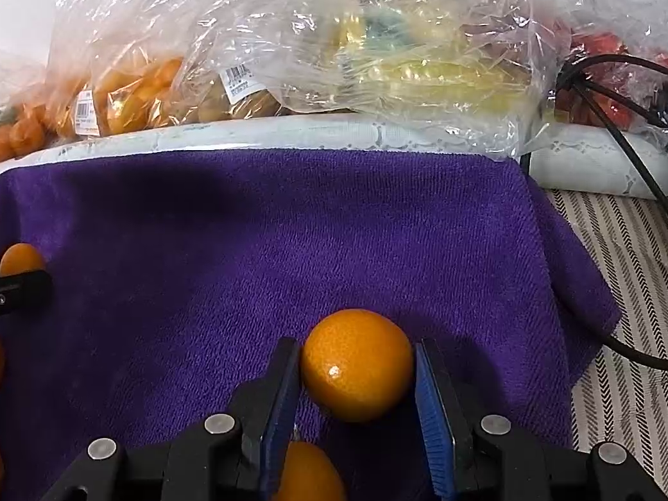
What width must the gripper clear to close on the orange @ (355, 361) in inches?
1.3

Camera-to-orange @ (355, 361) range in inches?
4.1

